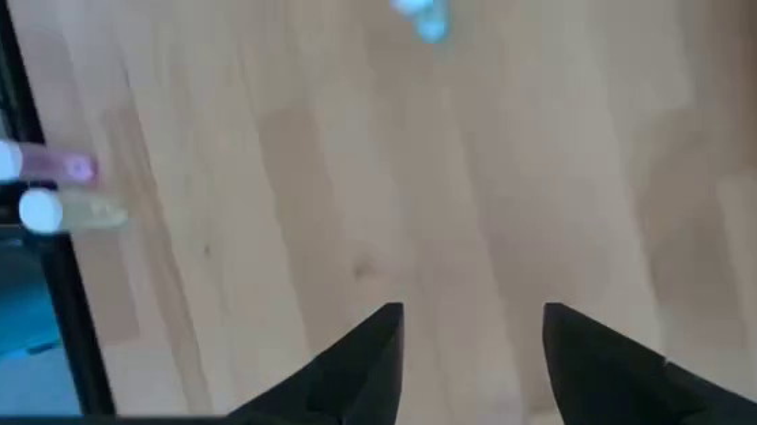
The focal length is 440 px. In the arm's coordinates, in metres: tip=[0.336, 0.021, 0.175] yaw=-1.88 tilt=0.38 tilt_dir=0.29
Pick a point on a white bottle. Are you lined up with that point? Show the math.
White bottle: pixel (68, 210)
Spot straight below the gripper: (508, 258)
Gap right in the picture ≈ -0.295 m
Gap up in the picture ≈ 0.032 m
Picture right, in the arm's axes = (cos(yaw), sin(yaw)) = (cos(-1.88), sin(-1.88)) = (-0.304, -0.953)
Picture up, in the arm's axes = (-sin(yaw), cos(yaw)) = (0.953, -0.304)
Move = gap right × picture right + gap up × picture up = -0.295 × (-0.304, -0.953) + 0.032 × (0.953, -0.304) = (0.120, 0.271) m
New position = tip + move = (0.336, 0.021) + (0.120, 0.271) = (0.456, 0.292) m
Distance to move = √(0.120² + 0.271²) = 0.296 m
Lined up (within 0.02 m)? 0.296 ≥ 0.02, so no
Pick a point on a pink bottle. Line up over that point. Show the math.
Pink bottle: pixel (29, 162)
Spot straight below the gripper: (508, 258)
Gap right in the picture ≈ -0.323 m
Gap up in the picture ≈ 0.065 m
Picture right, in the arm's axes = (cos(yaw), sin(yaw)) = (cos(-1.88), sin(-1.88)) = (-0.304, -0.953)
Picture up, in the arm's axes = (-sin(yaw), cos(yaw)) = (0.953, -0.304)
Move = gap right × picture right + gap up × picture up = -0.323 × (-0.304, -0.953) + 0.065 × (0.953, -0.304) = (0.160, 0.288) m
New position = tip + move = (0.336, 0.021) + (0.160, 0.288) = (0.496, 0.309) m
Distance to move = √(0.160² + 0.288²) = 0.329 m
Lined up already (within 0.02 m)? 0.329 ≥ 0.02, so no
